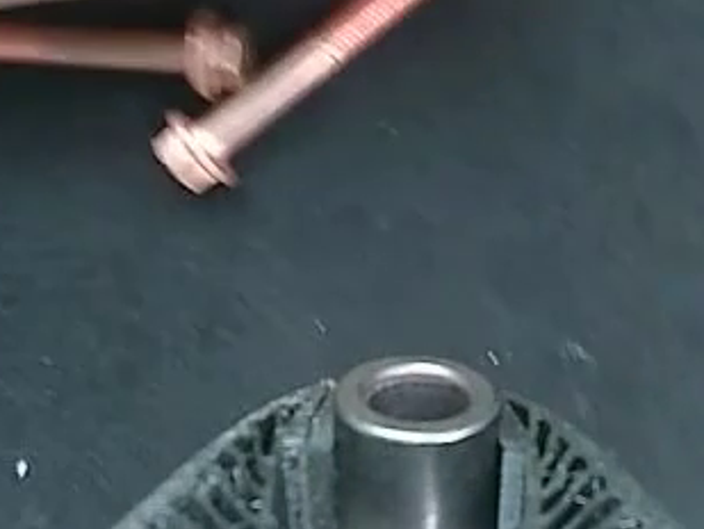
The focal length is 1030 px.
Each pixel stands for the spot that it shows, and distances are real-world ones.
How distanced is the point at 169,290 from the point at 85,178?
0.034 meters

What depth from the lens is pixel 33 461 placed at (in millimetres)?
277

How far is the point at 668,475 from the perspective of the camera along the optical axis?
254 mm

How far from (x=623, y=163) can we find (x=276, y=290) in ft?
0.298

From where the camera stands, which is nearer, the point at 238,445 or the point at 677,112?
the point at 238,445

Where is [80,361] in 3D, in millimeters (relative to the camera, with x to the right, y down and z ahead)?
(-69, 25, 271)

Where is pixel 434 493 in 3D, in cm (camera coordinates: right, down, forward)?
(0.9, 2.6, 11.7)

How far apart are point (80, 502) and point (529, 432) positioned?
0.185 meters

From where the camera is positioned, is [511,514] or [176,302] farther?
[176,302]

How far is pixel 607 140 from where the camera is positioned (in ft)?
0.799

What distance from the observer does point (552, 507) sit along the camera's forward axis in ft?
0.353

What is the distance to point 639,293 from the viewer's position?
0.815ft

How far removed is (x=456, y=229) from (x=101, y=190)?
0.089 metres

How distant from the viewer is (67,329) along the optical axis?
0.270m

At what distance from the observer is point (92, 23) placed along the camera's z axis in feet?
0.832

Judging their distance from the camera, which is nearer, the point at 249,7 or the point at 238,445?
the point at 238,445

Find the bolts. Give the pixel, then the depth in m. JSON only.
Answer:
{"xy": [299, 78], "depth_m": 0.243}

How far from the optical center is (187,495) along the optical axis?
10.7 centimetres
